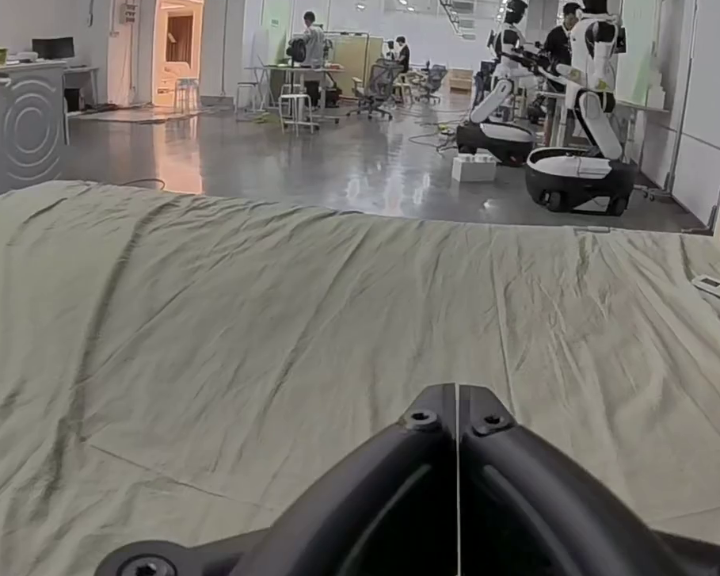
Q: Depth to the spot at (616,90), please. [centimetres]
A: 315.0 centimetres.
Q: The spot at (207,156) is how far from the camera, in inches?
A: 160.8 inches.
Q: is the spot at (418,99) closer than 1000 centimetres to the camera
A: Yep.
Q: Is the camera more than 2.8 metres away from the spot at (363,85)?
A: Yep.
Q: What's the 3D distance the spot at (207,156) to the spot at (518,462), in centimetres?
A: 445.5 centimetres.
